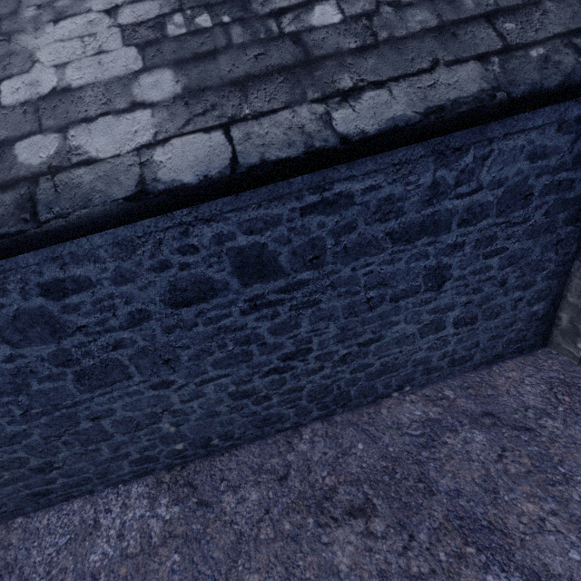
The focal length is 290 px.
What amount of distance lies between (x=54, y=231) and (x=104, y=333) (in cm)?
92

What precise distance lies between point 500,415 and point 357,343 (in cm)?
168

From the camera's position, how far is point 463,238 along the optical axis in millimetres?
2551

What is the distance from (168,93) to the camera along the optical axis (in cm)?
197

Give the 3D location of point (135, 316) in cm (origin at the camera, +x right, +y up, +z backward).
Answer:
(-124, -21, -233)

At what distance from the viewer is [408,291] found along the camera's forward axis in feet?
8.95

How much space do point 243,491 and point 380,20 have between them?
4224mm

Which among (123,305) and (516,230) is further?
(516,230)

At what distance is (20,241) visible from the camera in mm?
1755

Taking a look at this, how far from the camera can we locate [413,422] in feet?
10.3

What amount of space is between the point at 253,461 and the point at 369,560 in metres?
1.38

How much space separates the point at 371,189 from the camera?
2.18m

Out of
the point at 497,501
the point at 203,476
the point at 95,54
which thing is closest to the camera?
the point at 95,54

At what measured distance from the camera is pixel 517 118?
2.17m

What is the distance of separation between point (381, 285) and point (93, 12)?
313 centimetres

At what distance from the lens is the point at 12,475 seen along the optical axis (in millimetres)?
2926

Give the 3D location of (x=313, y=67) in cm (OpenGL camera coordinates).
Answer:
(16, 153, -199)

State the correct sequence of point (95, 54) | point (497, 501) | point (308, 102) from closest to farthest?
point (308, 102) < point (95, 54) < point (497, 501)

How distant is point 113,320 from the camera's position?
7.57 feet

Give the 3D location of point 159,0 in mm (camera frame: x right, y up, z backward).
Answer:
(-998, 2207, -2211)

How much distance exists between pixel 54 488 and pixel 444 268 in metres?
4.63

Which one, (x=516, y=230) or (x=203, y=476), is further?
(x=203, y=476)

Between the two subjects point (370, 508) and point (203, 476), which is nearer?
point (370, 508)
